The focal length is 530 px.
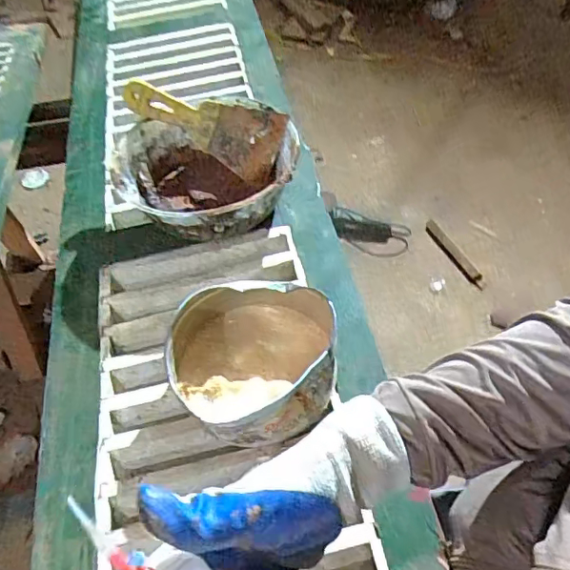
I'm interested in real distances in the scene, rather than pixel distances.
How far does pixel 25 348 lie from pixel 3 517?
3.057ft

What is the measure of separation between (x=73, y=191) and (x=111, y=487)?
39.7cm

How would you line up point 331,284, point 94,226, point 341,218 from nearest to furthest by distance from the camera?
point 331,284, point 94,226, point 341,218

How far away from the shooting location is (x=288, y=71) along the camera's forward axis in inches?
102.56

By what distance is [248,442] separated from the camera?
45.9cm

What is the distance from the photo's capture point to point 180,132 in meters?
0.667

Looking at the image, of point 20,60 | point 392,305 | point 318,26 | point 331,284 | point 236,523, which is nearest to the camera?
point 236,523

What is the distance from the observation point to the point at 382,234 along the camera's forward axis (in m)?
1.817

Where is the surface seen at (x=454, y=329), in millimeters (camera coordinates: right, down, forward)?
(524, 137, 1652)

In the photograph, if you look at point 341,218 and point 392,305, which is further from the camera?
point 341,218

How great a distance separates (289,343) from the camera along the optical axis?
0.525 m

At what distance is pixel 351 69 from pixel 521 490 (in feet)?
7.133

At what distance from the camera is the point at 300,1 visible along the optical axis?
7.605 ft

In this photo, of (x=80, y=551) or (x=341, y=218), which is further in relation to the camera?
(x=341, y=218)

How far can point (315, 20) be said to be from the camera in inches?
96.03

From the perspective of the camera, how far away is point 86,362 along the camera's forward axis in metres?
0.539

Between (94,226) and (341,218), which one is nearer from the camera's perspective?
(94,226)

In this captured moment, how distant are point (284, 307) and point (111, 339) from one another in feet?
0.599

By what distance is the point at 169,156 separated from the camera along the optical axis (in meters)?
0.679

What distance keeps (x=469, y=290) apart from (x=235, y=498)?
5.035 feet

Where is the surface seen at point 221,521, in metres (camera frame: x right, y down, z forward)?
(-0.030, 0.113, 0.254)

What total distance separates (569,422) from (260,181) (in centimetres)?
44.6

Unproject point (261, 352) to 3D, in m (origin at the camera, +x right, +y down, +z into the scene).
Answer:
(-0.023, 0.065, 0.518)
